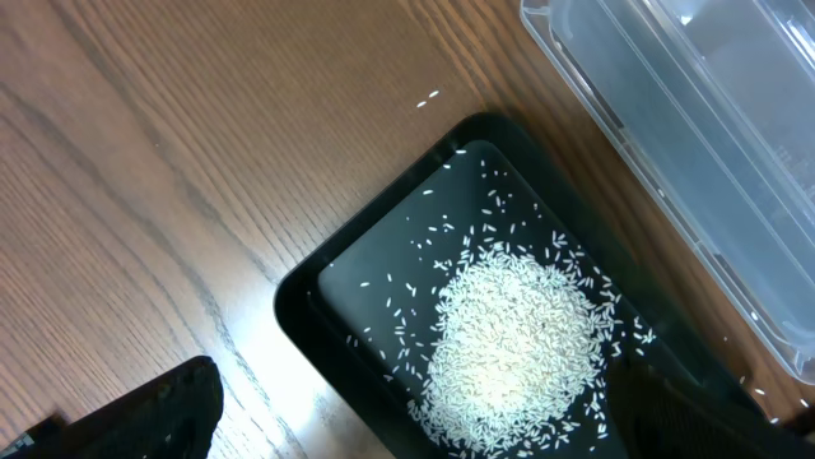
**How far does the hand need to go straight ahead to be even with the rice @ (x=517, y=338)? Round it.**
Roughly 15 cm.

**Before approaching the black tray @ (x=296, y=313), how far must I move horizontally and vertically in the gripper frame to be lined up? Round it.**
Left by 8 cm, then down by 10 cm.

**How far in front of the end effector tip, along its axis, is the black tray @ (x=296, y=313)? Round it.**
Roughly 16 cm.

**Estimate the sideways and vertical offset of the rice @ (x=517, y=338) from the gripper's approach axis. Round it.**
Right by 7 cm, then down by 12 cm.

